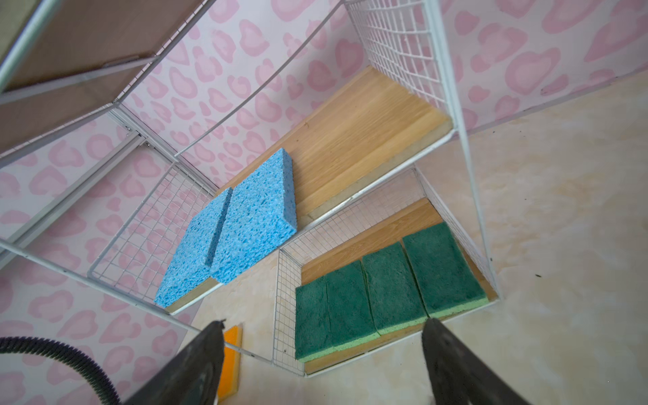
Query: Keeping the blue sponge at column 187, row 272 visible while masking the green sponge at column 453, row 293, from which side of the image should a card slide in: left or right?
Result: right
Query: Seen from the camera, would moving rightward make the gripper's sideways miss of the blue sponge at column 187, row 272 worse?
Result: yes
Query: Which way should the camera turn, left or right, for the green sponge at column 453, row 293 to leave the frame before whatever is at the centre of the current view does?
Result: left
